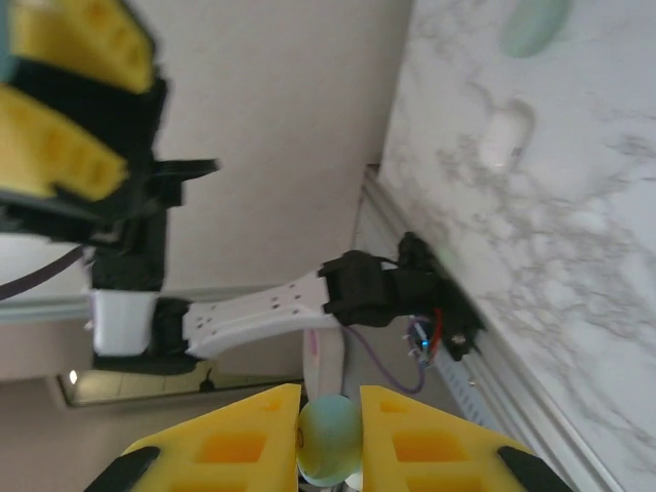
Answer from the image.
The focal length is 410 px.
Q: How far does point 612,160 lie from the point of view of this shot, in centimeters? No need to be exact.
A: Looks like 29 cm.
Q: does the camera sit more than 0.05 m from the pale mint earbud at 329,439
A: Yes
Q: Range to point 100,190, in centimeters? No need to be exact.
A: It's about 15 cm away.
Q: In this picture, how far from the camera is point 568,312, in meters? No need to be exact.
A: Around 0.34 m.
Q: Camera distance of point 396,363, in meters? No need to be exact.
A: I'd estimate 0.68 m.
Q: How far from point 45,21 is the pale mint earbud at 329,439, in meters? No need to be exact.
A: Around 0.17 m, point to point.
